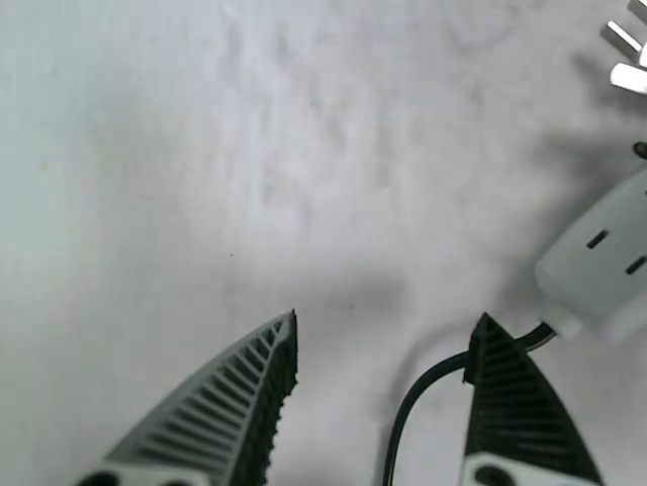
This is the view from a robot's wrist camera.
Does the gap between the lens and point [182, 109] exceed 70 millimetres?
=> yes
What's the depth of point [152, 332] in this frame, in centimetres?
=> 18 centimetres
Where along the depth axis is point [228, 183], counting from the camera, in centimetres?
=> 18 centimetres
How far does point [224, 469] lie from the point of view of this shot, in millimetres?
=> 79 millimetres
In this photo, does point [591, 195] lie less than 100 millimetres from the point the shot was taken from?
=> no
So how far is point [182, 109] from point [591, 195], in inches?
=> 6 inches
